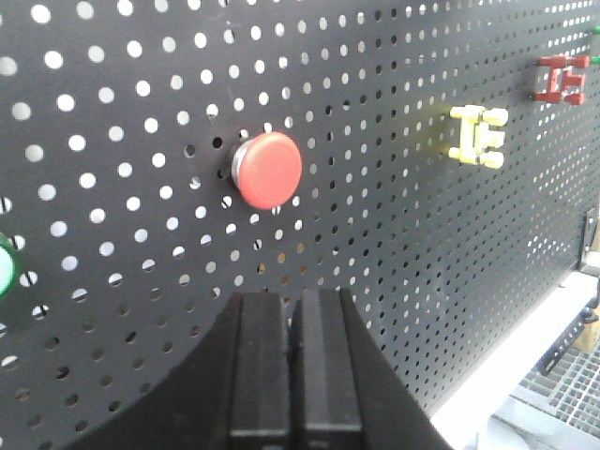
Operator: Is there a red button in this image? (yes/no)
Robot: Yes
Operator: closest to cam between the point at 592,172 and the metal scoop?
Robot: I can't spot any metal scoop.
Operator: Check which of the point at 20,127 and the point at 567,137 is farther from the camera.
Robot: The point at 567,137
Operator: Say how far the point at 458,381 is from the point at 244,359. I need it in cm.
Robot: About 47.8 cm
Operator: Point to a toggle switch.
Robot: I can't answer that: there isn't a toggle switch in the photo.
